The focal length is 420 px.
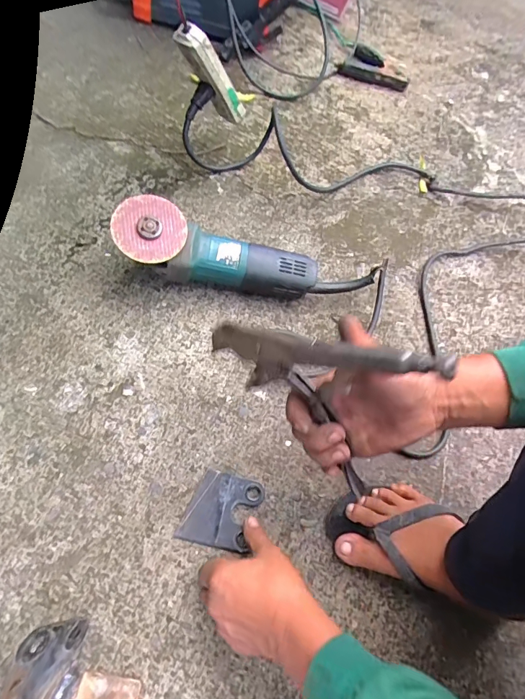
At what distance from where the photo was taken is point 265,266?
1.887ft

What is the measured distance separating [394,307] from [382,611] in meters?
0.415

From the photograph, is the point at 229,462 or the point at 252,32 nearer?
the point at 229,462

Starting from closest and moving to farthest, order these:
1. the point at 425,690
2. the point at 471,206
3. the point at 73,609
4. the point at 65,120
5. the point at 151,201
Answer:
the point at 425,690 < the point at 73,609 < the point at 151,201 < the point at 65,120 < the point at 471,206

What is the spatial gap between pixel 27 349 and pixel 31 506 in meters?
0.192

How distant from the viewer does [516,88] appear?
1021 millimetres

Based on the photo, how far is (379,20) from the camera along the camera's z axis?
46.48 inches

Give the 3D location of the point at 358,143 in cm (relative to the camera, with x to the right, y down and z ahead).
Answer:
(18.9, -40.6, 82.2)

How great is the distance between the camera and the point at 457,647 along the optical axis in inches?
19.44

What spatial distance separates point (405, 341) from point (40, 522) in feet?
1.759

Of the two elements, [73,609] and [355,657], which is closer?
[355,657]

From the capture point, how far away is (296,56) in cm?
92.6

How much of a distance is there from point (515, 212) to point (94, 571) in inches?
35.93

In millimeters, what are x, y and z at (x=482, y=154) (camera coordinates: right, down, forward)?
(457, -406, 868)

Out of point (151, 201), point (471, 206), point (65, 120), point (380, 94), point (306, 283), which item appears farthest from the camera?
point (380, 94)

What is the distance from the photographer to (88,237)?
0.609 metres

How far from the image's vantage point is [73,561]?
1.498 feet

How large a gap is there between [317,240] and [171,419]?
0.369m

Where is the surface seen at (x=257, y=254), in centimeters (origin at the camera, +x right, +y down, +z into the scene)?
(-0.7, -13.2, 57.6)

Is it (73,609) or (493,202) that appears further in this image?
(493,202)

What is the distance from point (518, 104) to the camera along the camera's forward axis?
3.281ft

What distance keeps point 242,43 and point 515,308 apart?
0.713 meters

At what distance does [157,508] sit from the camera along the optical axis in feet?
1.609
